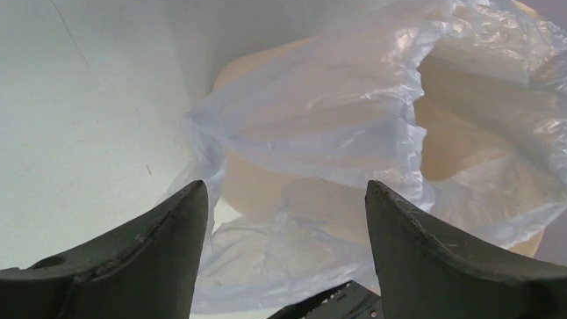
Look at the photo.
> How far away along the pointing direction is the trash bag @ (294, 143) from the gripper fingertips?
a. 0.028 meters b. 0.041 meters
b
> How far to the side of the end effector does the trash bag @ (294, 143) lie?
0.004 meters right
